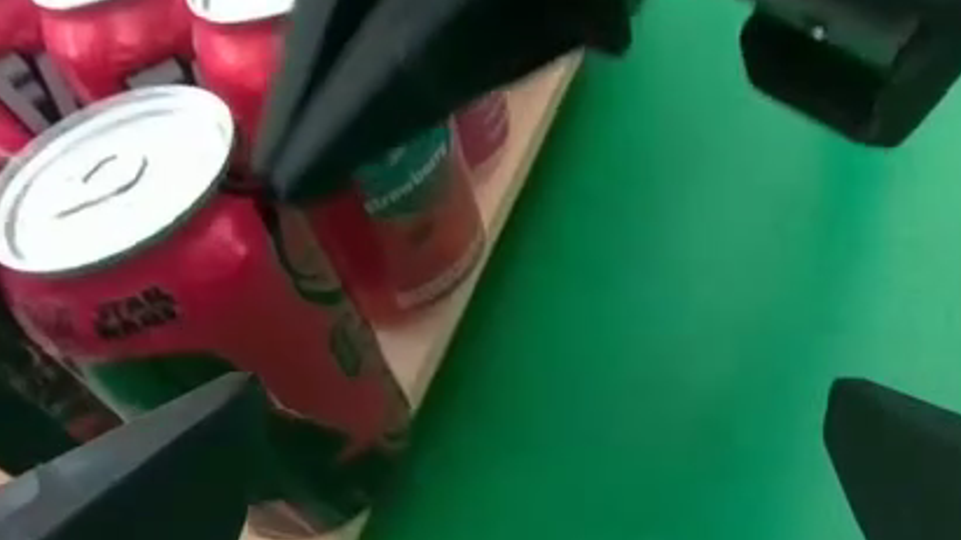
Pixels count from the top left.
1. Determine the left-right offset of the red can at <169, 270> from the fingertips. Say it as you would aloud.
three inches to the left
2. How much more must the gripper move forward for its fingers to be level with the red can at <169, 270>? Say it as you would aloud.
two inches
